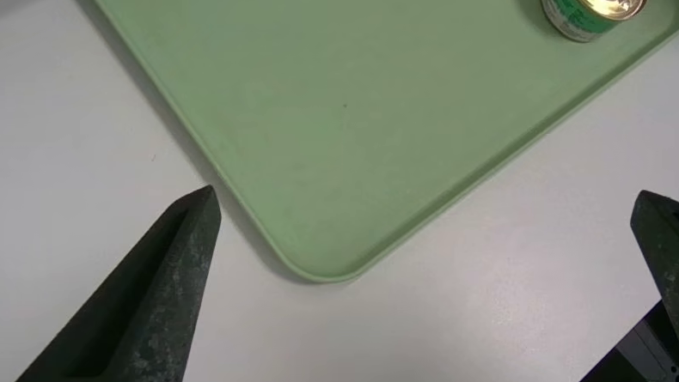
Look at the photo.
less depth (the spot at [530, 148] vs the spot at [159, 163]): The spot at [159, 163].
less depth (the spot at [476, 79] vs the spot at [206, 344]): The spot at [206, 344].
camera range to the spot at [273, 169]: 324 mm.
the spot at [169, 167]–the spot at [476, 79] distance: 201 mm.
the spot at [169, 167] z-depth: 314 mm.
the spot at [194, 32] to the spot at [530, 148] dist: 223 mm.
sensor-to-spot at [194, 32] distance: 333 mm.
